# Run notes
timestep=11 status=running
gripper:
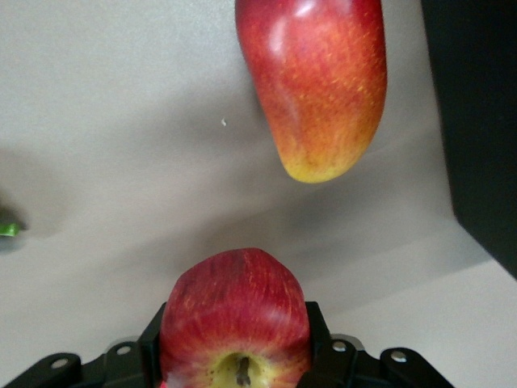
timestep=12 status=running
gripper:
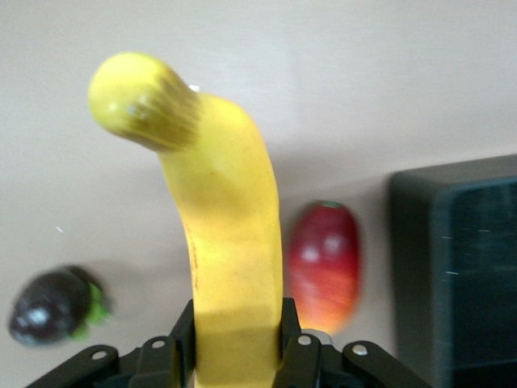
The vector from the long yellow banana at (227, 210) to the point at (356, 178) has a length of 20.4 cm.
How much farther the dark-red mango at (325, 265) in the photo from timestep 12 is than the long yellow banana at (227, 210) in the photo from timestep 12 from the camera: 13.6 cm.
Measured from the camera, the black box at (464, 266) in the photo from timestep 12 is 30.2 cm away.
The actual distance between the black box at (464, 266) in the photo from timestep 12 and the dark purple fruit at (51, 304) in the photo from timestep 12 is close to 37.0 cm.
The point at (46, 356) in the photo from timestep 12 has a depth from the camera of 31.7 cm.
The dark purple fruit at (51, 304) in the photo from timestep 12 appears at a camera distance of 24.9 cm.
